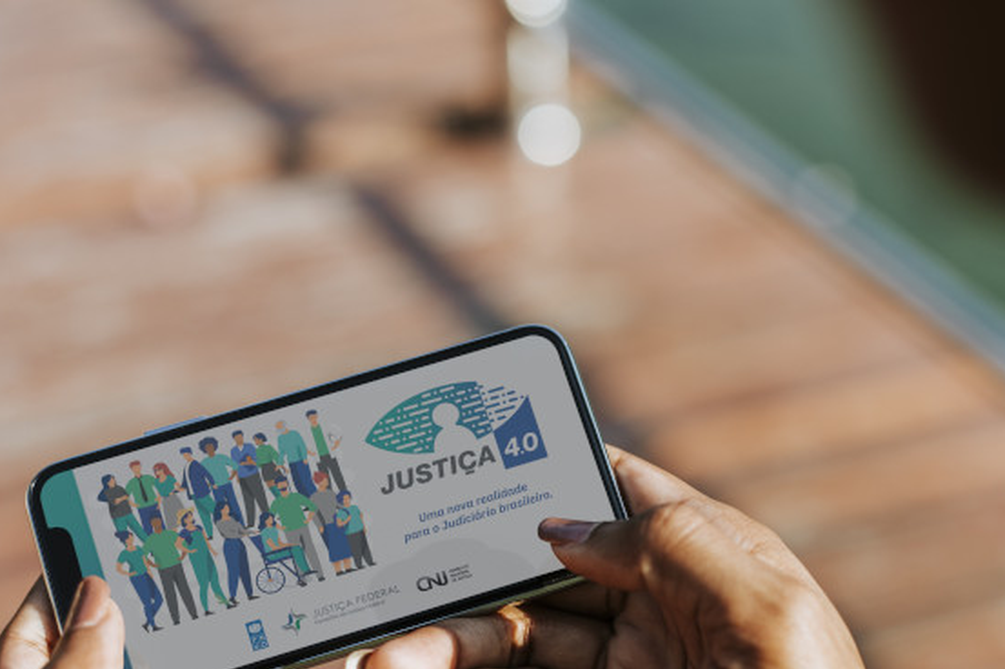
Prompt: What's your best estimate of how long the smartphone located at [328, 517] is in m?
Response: Best guess, 0.142m.

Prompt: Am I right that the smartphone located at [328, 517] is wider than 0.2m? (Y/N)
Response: N

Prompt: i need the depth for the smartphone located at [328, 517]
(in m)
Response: I'd say 0.593m.

